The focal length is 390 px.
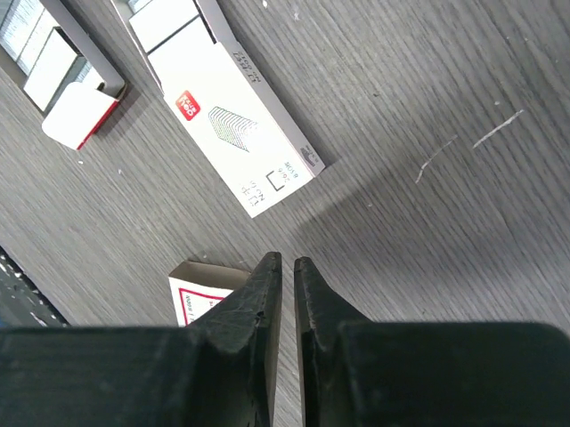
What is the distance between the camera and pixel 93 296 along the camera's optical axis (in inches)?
9.08

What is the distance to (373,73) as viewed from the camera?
0.411 feet

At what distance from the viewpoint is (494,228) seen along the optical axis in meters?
0.13

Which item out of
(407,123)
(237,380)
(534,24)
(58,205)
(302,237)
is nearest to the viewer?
(237,380)

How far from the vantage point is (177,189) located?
0.17m

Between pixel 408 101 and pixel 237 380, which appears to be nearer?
pixel 237 380

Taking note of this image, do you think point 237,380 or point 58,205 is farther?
point 58,205

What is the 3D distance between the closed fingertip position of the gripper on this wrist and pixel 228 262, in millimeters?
42

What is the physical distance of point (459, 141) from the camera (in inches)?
4.89

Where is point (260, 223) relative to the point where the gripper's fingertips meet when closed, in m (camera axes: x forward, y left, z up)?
(0.017, 0.011, 0.016)

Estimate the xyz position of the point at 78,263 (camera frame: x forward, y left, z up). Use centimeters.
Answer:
(22.3, 11.9, -2.9)

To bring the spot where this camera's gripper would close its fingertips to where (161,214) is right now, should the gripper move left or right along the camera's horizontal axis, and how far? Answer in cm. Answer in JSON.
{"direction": "left", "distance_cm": 5.9}

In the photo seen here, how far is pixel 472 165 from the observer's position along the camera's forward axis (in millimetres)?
126

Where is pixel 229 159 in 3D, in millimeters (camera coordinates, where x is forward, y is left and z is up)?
(138, 20, 19)

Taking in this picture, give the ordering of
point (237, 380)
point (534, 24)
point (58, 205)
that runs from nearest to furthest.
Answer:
1. point (237, 380)
2. point (534, 24)
3. point (58, 205)

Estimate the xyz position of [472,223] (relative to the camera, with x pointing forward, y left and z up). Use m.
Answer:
(0.133, -0.066, -0.004)

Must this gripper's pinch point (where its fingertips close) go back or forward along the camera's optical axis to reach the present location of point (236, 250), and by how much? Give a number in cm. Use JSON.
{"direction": "forward", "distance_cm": 2.7}

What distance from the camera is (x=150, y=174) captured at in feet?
0.58

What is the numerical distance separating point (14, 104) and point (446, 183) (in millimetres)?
201

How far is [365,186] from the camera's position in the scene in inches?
5.58

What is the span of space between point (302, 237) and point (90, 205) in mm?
115

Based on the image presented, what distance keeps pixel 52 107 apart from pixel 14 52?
0.099 feet

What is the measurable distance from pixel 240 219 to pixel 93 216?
0.09 meters

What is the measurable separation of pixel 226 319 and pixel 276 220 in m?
0.08

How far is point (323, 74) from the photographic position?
0.13 m

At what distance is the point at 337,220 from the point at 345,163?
2.4 centimetres

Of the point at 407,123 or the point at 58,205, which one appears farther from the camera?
the point at 58,205
